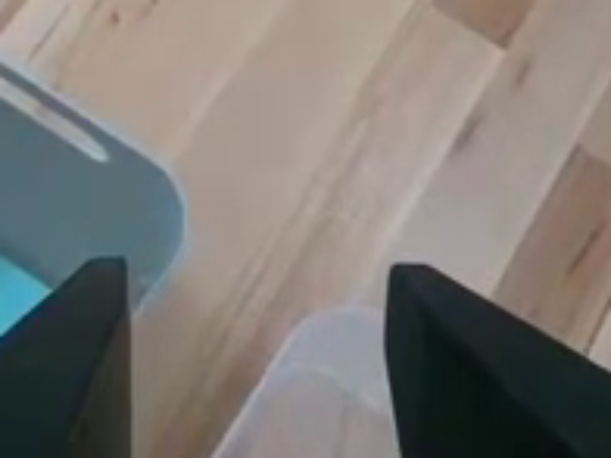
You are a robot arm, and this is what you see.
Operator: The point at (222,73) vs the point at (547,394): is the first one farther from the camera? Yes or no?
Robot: Yes
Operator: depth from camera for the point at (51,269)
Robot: Looks like 381 mm.
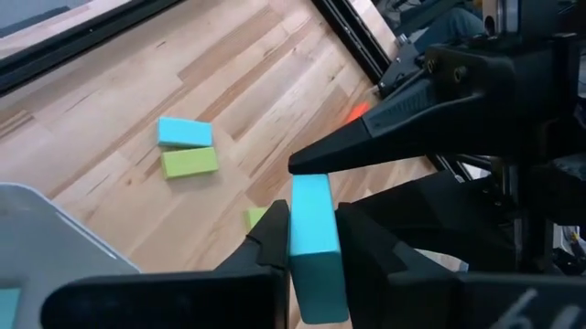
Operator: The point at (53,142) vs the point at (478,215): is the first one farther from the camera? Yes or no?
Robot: Yes
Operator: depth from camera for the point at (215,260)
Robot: Looks like 354 mm.
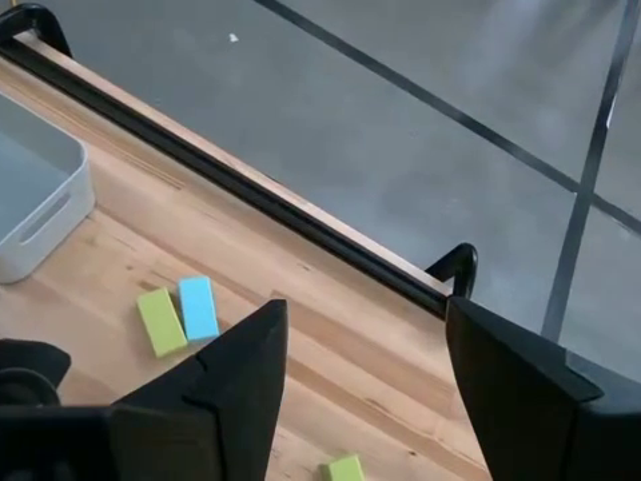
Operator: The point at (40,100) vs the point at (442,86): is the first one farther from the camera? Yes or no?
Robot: No
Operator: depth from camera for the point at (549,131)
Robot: Looks like 1985 mm.
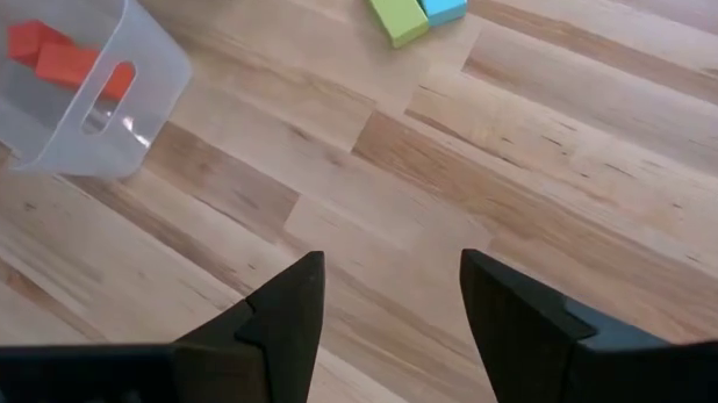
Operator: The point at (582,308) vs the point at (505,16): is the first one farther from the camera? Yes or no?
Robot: No
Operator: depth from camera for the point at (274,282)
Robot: Looks like 83 mm.
